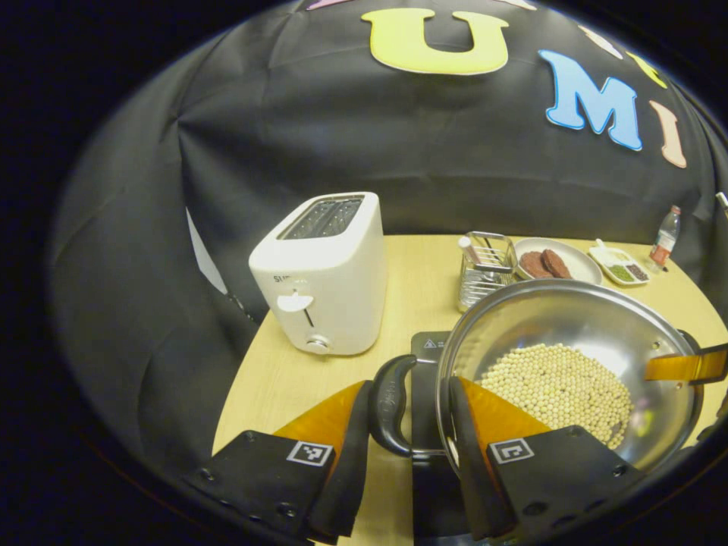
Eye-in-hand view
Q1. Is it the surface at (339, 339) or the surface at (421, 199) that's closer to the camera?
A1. The surface at (339, 339)

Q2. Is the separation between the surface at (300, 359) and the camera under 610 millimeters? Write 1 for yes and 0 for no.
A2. 1

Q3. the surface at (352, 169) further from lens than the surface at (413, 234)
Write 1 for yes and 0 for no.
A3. 0

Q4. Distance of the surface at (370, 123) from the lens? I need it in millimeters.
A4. 412 millimeters

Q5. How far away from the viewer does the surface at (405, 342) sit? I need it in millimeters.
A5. 319 millimeters

